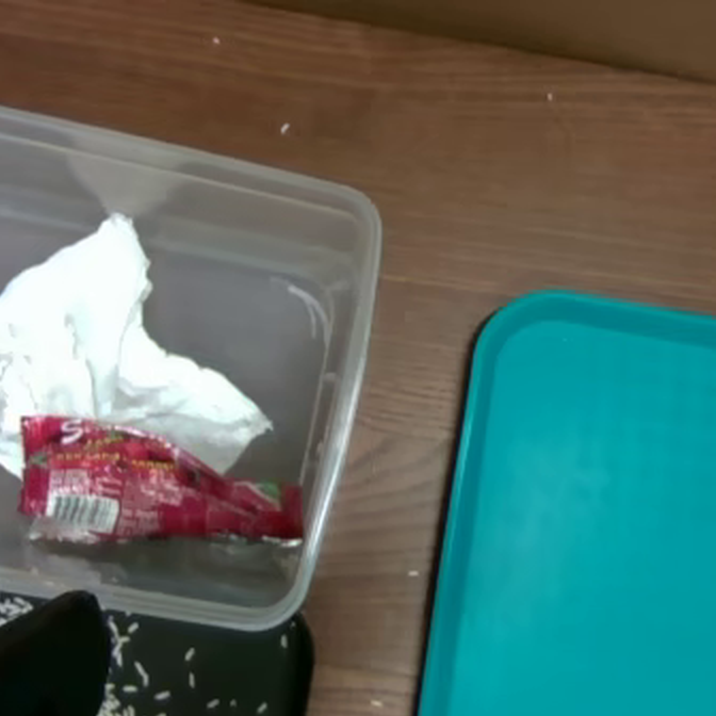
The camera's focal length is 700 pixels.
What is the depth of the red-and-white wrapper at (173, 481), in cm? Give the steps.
Physical size ~ 12.2 cm
Opposite edges: (25, 478), (289, 485)
Size in pixels = sqrt((289 - 25)**2 + (485 - 478)**2) = 264 px
Distance from the camera = focal length * physical size / size in pixels = 700 * 12.2 / 264 = 32.3 cm
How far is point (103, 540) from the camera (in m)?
0.33
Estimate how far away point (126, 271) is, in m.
0.34
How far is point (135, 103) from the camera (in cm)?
40.0
